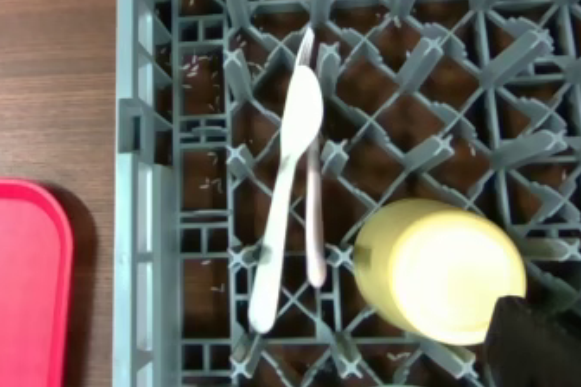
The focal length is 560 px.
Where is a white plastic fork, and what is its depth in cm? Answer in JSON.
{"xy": [301, 120], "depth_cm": 32.5}
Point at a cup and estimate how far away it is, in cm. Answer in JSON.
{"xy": [436, 256], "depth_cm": 24.1}
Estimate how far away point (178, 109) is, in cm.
37.8
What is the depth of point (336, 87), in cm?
37.7
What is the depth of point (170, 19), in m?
0.392
